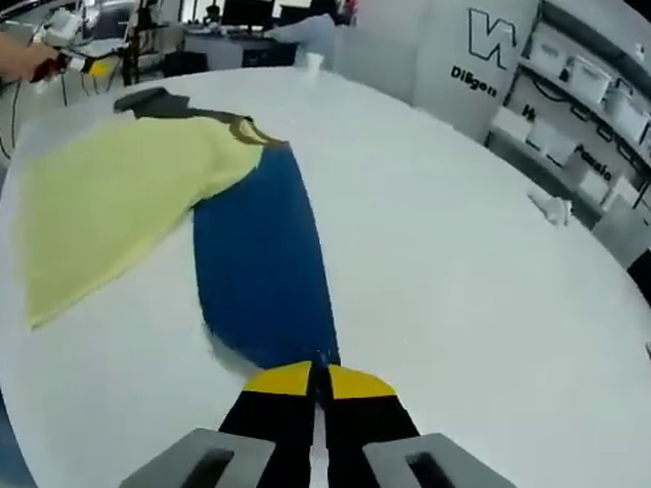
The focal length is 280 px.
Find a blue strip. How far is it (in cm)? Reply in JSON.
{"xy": [264, 299], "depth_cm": 22.9}
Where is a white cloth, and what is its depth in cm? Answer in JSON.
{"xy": [314, 33], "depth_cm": 172.9}
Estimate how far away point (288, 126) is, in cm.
52.0
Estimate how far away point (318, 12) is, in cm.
167.4
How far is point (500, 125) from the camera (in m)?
1.488
